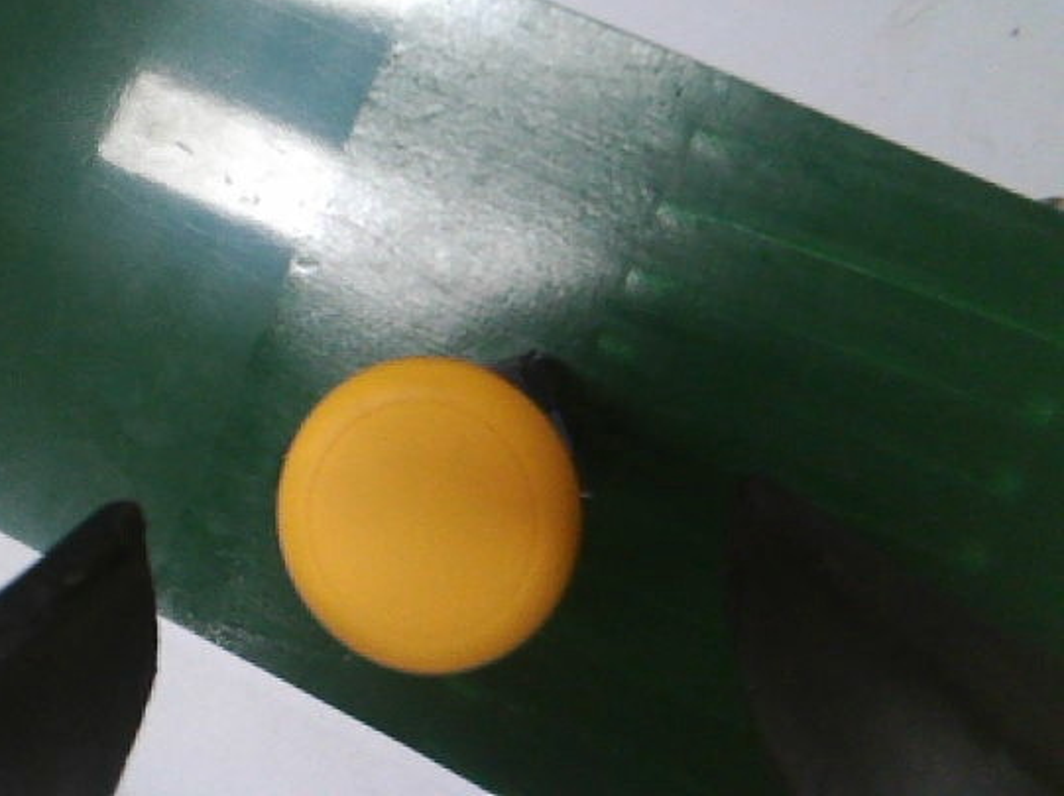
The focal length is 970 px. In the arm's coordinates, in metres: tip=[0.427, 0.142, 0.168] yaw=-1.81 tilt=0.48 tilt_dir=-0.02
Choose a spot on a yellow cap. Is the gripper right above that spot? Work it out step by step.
Yellow cap: pixel (429, 511)
Where the gripper would land: (453, 567)
Gap right in the picture ≈ -0.001 m
Gap up in the picture ≈ 0.009 m
Picture right, in the arm's axes = (cos(yaw), sin(yaw)) = (cos(-1.81), sin(-1.81)) = (-0.237, -0.972)
Picture up, in the arm's axes = (-sin(yaw), cos(yaw)) = (0.972, -0.237)
Move = gap right × picture right + gap up × picture up = -0.001 × (-0.237, -0.972) + 0.009 × (0.972, -0.237) = (0.009, -0.001) m
New position = tip + move = (0.427, 0.142) + (0.009, -0.001) = (0.436, 0.141) m
Distance to move = √(0.009² + (-0.001)²) = 0.009 m
Lined up (within 0.02 m)? 0.009 < 0.02, so yes
